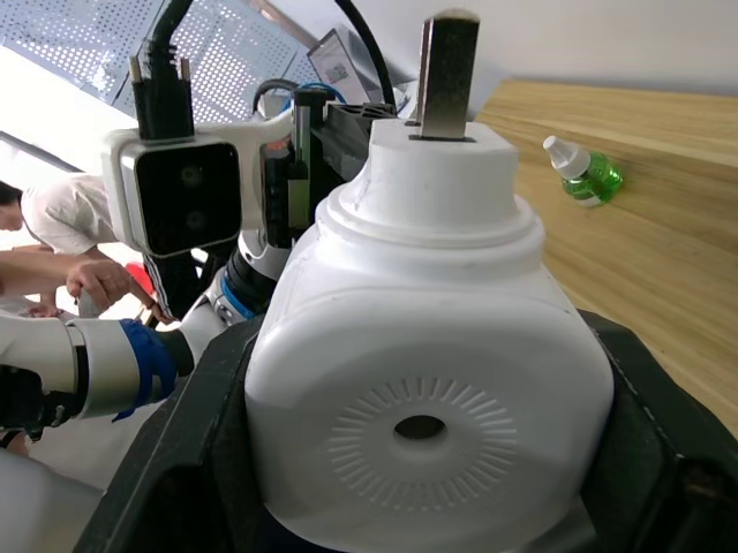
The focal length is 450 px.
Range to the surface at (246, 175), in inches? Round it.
Around 7in.
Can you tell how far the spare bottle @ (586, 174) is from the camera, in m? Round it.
Around 0.39m.
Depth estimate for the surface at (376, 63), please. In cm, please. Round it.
Around 23cm.
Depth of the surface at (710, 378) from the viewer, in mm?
Around 269mm.
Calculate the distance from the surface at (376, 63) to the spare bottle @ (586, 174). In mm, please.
Around 247mm.
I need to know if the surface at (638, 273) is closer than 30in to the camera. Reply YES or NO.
YES.
